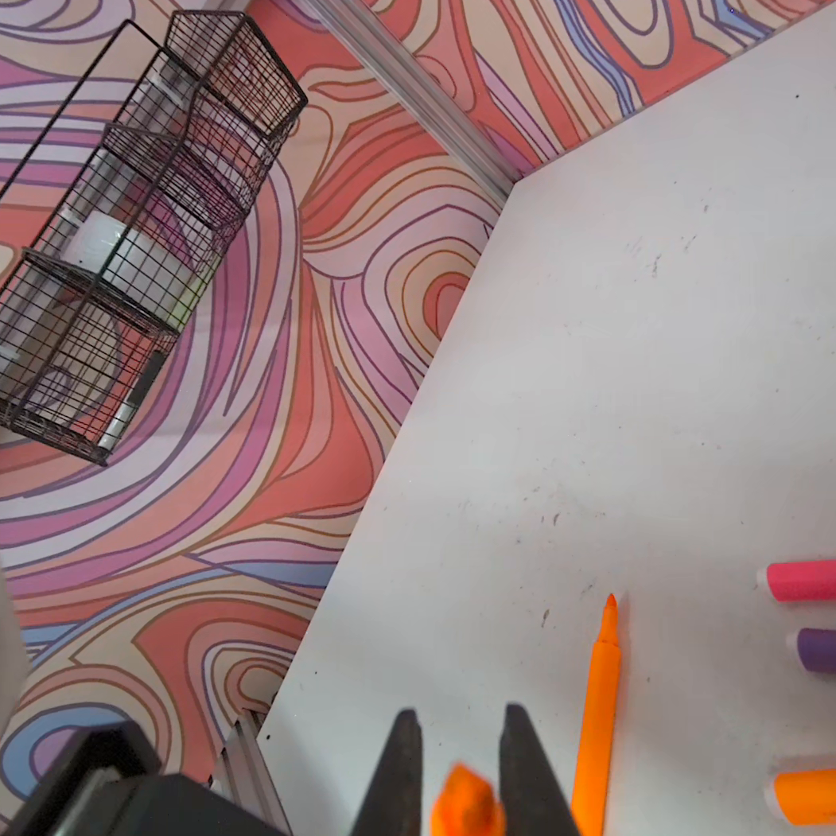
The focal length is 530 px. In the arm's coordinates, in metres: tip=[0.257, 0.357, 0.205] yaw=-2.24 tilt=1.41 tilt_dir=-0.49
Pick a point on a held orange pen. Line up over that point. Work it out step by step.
Held orange pen: pixel (465, 812)
Where the gripper would land: (447, 737)
Error right in the picture ~ 0.013 m
Error up in the picture ~ -0.014 m
Picture right, in the arm's axes = (cos(yaw), sin(yaw)) = (cos(-2.24), sin(-2.24)) = (-0.620, -0.784)
Picture up, in the arm's axes = (-sin(yaw), cos(yaw)) = (0.784, -0.620)
Move = error right * picture right + error up * picture up = 0.013 * (-0.620, -0.784) + (-0.014) * (0.784, -0.620) = (-0.019, -0.002) m
New position = tip + move = (0.257, 0.357) + (-0.019, -0.002) = (0.238, 0.355) m
Distance to move = sqrt((-0.019)**2 + (-0.002)**2) = 0.019 m
Lined up before moving (within 0.02 m)? 0.019 < 0.02, so yes
